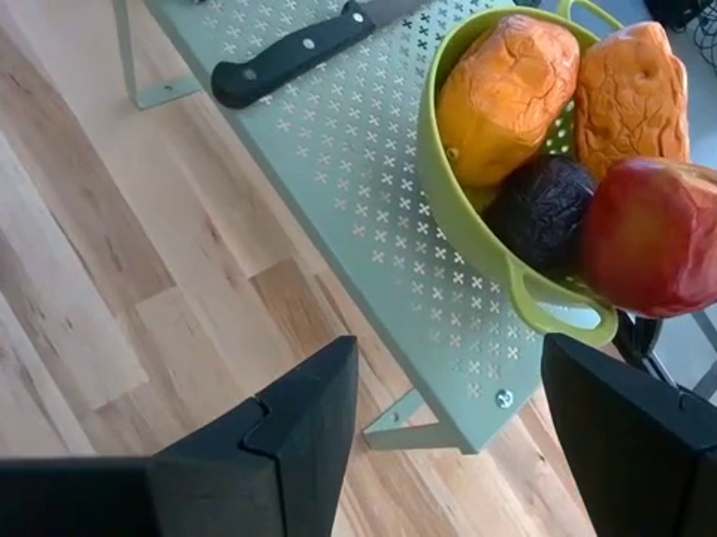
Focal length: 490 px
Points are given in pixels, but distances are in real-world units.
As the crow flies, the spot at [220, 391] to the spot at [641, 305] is 10.8 in.
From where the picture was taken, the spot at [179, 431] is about 12.9 in away.
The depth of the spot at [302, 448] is 2.7 in.
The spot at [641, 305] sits 6.7 in from the camera.
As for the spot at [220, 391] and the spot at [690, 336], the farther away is the spot at [690, 336].
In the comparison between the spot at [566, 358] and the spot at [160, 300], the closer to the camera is the spot at [566, 358].
